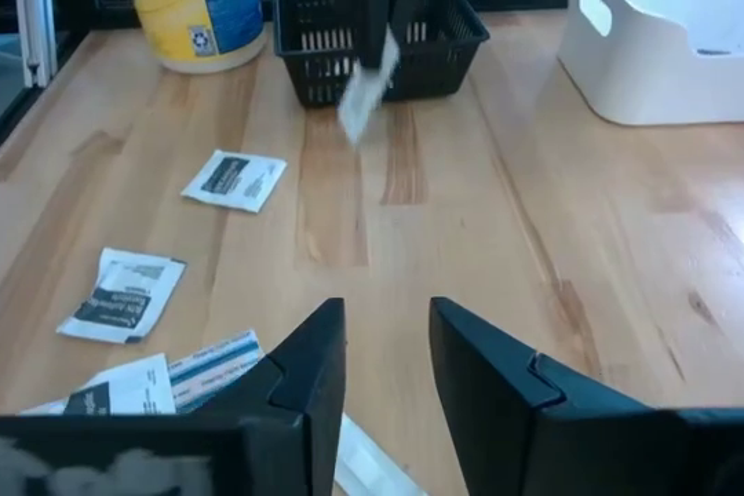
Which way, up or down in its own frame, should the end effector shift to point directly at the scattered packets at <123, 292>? Down.
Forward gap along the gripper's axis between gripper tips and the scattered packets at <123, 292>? 4.9 in.
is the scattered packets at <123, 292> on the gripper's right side Nope.
